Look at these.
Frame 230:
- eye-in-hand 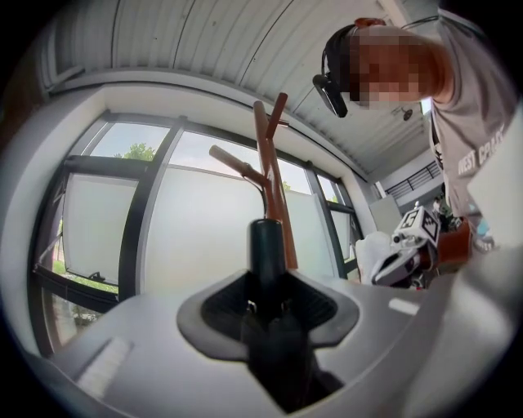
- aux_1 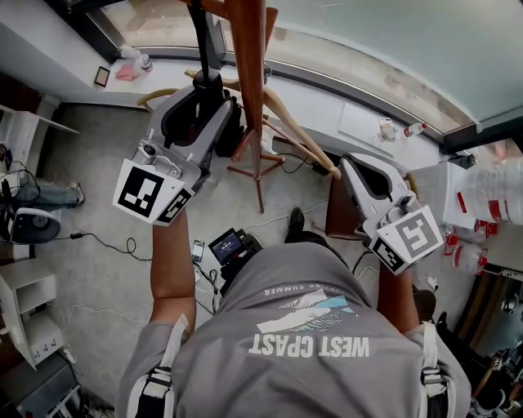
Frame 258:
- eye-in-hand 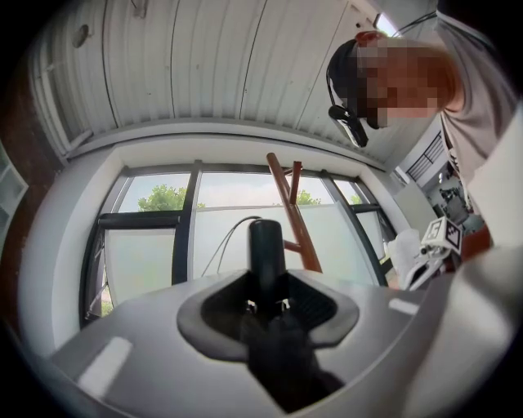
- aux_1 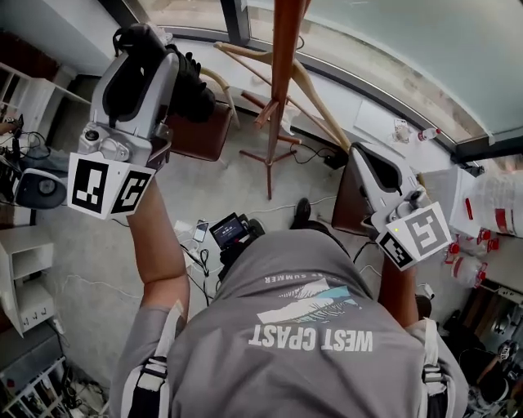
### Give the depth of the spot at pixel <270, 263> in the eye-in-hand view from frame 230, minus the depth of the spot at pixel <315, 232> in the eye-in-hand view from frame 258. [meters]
-1.028 m.

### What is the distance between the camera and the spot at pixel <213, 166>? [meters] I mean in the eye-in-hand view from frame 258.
1.302 m.

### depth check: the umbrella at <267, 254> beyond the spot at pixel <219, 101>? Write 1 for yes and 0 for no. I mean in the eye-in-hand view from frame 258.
0

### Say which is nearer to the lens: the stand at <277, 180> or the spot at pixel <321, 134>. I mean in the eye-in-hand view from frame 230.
The stand at <277, 180>.

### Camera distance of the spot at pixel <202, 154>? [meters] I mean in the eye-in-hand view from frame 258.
1.183 m.

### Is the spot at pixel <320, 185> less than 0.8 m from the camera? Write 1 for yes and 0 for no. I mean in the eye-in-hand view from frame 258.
0

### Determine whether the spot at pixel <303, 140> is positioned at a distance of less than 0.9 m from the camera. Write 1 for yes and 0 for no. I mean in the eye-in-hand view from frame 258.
0

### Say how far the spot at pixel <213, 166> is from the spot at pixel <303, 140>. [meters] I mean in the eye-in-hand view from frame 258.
1.119 m.

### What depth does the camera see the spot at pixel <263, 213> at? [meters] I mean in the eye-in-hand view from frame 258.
1.119 m.

